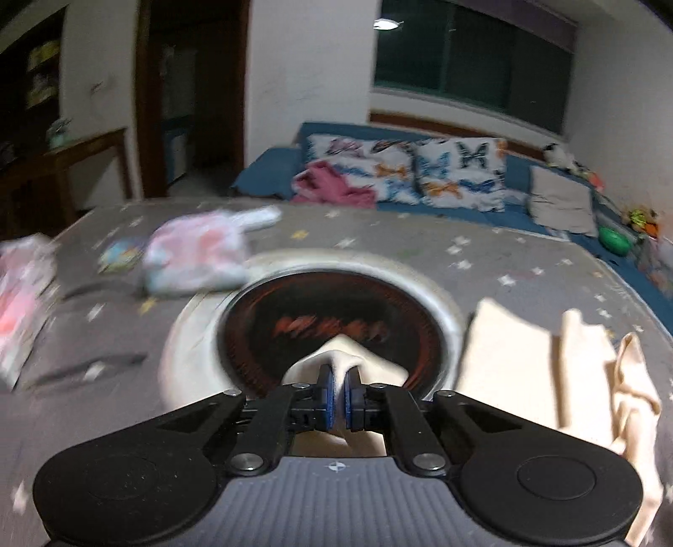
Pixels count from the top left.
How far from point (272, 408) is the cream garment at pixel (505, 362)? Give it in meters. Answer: 0.27 m.
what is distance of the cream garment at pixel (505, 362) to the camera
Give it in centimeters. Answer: 27 cm.
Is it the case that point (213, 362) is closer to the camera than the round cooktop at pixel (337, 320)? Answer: Yes.
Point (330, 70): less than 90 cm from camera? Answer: No.
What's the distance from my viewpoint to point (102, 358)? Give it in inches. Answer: 9 in.
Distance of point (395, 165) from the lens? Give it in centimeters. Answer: 167 cm.
